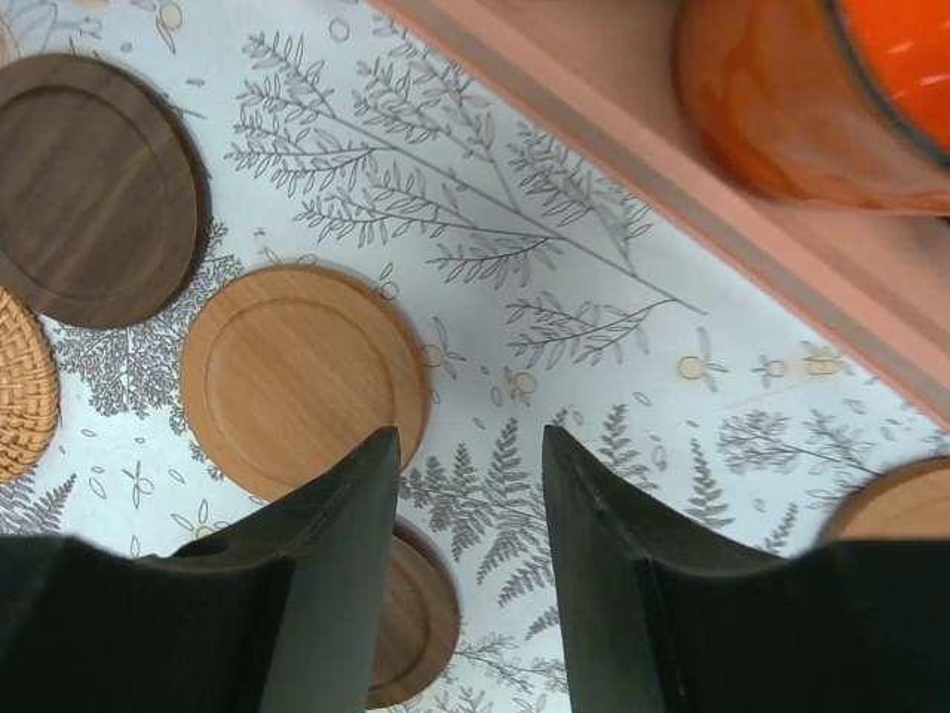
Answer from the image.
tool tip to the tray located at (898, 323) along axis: 1.0 inches.
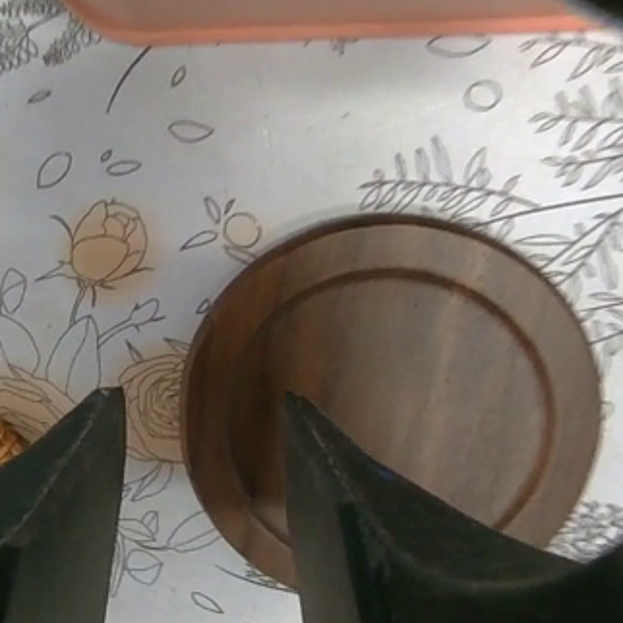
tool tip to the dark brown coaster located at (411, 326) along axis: 0.7 inches.
